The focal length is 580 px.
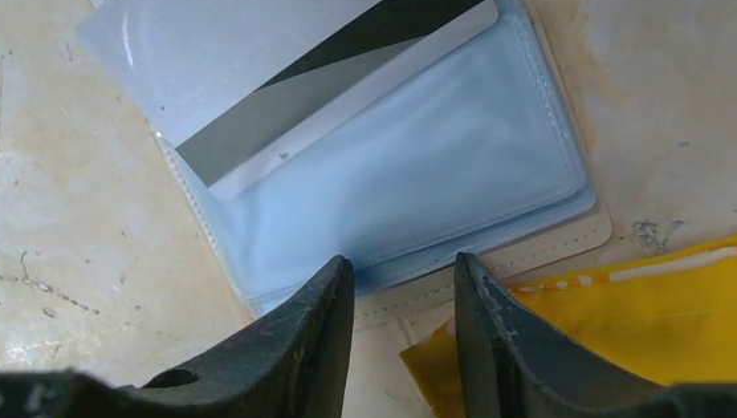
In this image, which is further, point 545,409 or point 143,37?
point 143,37

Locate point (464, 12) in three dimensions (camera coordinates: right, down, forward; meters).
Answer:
(0.022, -0.045, 0.129)

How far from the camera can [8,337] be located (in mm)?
184

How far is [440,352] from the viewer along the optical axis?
14.9 centimetres

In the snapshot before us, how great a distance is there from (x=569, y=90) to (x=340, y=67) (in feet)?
0.185

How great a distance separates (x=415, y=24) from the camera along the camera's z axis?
0.429 ft

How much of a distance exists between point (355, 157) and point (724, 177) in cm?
9.3

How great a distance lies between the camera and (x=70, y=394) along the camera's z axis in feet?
0.114

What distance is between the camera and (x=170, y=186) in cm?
16.2

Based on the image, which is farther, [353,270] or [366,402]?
[366,402]

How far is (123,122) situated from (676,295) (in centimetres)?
15.1

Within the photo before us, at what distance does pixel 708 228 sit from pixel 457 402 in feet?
0.258

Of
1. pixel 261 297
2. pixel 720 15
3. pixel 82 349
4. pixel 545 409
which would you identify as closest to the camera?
pixel 545 409

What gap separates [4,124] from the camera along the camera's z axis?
166 mm

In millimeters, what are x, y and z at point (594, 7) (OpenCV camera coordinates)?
(54, -48, 131)

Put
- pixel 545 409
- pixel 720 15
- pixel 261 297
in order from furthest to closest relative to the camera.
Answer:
1. pixel 261 297
2. pixel 720 15
3. pixel 545 409

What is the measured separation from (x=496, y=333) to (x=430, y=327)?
70 millimetres

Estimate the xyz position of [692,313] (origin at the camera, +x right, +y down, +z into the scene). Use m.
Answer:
(0.082, 0.027, 0.139)

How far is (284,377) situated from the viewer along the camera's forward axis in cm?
7.7

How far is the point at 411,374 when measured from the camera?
152mm

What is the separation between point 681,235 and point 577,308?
0.033m

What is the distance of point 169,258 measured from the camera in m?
0.168
